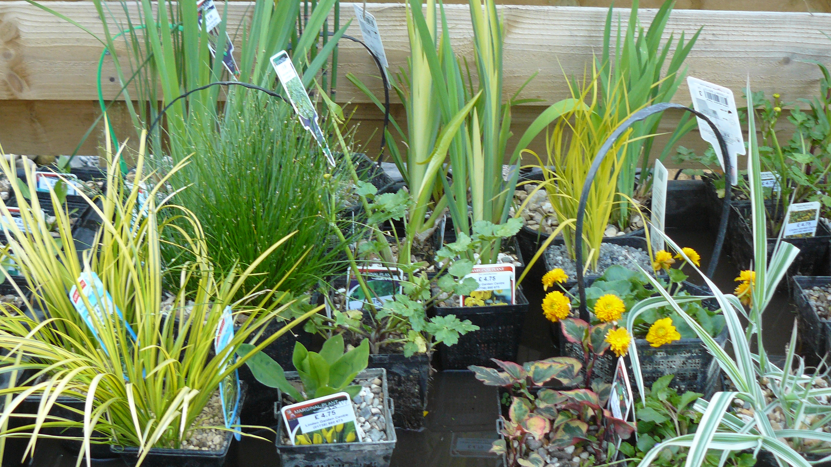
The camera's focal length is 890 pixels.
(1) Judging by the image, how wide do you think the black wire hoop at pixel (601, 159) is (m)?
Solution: About 0.148 m
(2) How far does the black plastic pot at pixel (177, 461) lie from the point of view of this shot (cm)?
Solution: About 79.7 cm
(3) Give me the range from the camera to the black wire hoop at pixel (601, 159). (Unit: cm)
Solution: About 78.1 cm
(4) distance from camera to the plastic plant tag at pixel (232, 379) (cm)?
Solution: About 86.6 cm
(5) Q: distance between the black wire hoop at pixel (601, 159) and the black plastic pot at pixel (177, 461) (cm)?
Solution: About 46.5 cm
